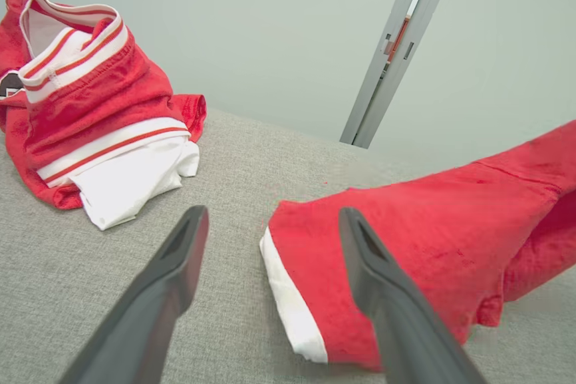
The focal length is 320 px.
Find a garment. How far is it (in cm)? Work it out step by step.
Location: (90, 114)
Edge pixels: (17, 169), (138, 47)
Size in the image = √((138 - 17)² + (169 - 47)²) = 172 px
Physical size ≈ 13.3 cm
Depth = focal length · physical size / size in the image = 320 · 13.3 / 172 = 24.7 cm
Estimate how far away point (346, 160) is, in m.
0.417
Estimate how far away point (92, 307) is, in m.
0.189
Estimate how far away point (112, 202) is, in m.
0.235
